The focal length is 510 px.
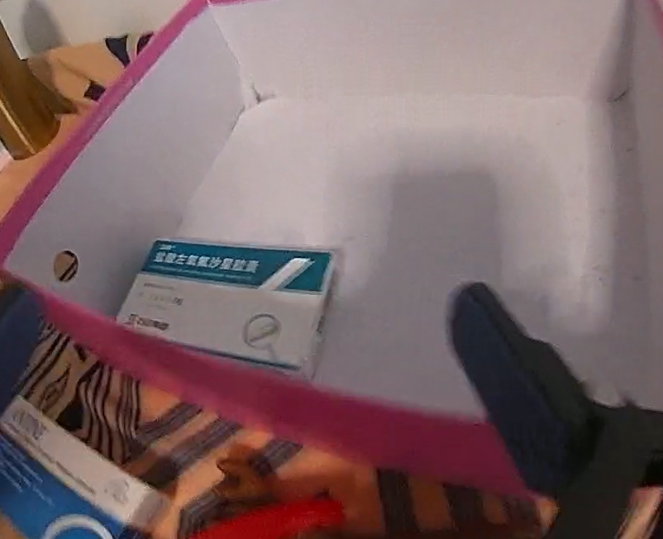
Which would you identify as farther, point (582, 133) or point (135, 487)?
point (582, 133)

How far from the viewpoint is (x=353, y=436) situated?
0.540 ft

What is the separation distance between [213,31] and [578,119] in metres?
0.26

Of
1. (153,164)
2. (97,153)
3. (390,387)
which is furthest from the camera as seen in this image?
(153,164)

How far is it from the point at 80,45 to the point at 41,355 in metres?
0.35

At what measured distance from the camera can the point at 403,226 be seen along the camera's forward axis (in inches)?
11.18

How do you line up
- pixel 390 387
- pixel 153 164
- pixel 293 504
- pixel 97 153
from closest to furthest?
pixel 293 504 < pixel 390 387 < pixel 97 153 < pixel 153 164

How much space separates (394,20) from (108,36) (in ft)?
1.16

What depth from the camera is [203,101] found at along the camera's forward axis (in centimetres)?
33.6

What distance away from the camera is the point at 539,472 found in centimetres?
8.0

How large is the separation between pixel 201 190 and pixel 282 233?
0.08m

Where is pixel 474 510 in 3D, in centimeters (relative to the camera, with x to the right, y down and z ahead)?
(6.2, 10.3, 19.2)

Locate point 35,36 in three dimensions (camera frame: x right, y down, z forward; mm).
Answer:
(-377, -286, 520)

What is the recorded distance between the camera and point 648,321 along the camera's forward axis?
197 mm

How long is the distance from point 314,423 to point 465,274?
12.4cm

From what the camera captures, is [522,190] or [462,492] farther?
[522,190]

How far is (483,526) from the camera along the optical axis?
0.18 meters

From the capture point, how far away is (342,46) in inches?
12.43

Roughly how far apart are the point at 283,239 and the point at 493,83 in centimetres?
16.6

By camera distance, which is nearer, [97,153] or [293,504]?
[293,504]

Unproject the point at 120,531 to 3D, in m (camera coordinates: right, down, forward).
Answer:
(-0.084, 0.121, 0.190)

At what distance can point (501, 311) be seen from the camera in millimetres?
103

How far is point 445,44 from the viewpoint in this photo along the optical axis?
0.948 feet
